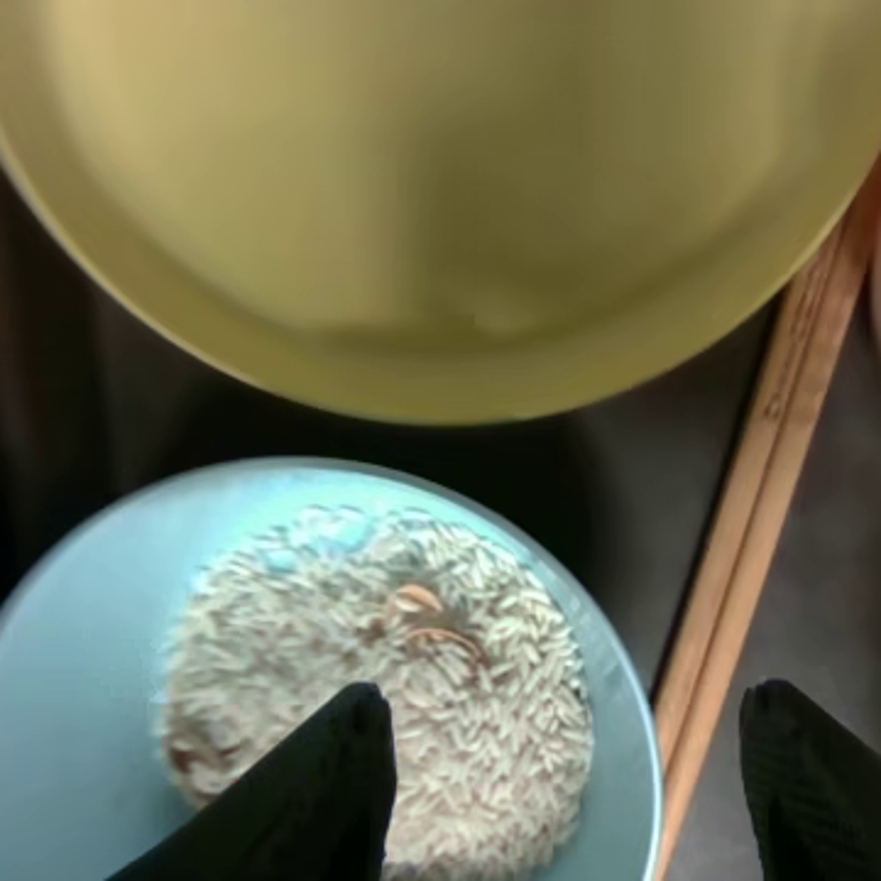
**Left or right: which way must the jaws travel to line up with the rice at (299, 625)?**
left

**Is the light blue bowl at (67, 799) located on the left relative to the gripper in this image?**
Yes.

**Check the wrist cam and decide if the hand goes up or down to aim at the light blue bowl.**
down

**Would the hand remain short of the light blue bowl following a 20 millimeters forward move along its axis?**
Yes.

**How far forward until the jaws are level with the rice? Give it in millimeters. Just the number.**
68

